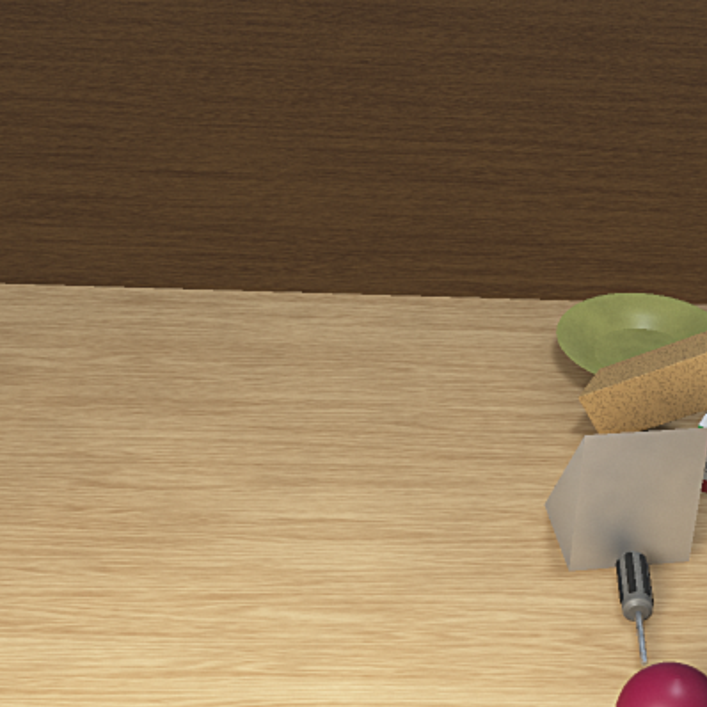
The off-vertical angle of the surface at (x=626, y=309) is 62 degrees.
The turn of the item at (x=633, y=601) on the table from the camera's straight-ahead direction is 3 degrees.
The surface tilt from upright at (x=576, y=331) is 62 degrees.
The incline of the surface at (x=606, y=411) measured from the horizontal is 90 degrees.
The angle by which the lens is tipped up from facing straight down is 58 degrees.
